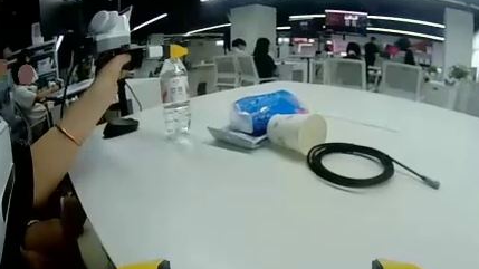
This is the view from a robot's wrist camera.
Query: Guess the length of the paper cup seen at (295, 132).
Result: 101 millimeters
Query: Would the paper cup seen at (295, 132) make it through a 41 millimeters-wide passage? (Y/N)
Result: N
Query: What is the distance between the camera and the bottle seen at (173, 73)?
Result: 422 millimeters
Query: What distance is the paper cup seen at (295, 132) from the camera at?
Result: 359 millimeters
